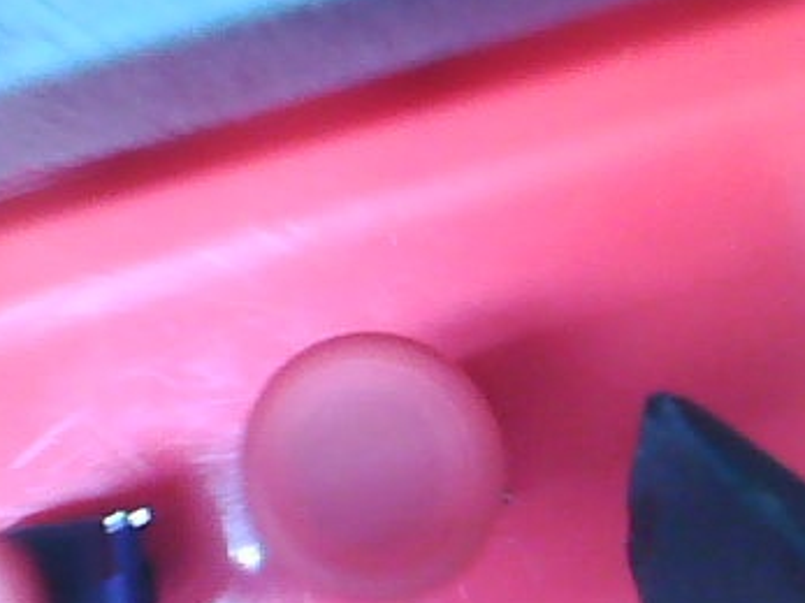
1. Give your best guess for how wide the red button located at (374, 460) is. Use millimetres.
about 38 millimetres
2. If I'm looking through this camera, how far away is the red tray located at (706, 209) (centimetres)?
about 23.9 centimetres
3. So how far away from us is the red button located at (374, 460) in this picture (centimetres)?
about 16.4 centimetres
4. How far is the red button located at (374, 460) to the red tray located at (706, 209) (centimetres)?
about 11.2 centimetres
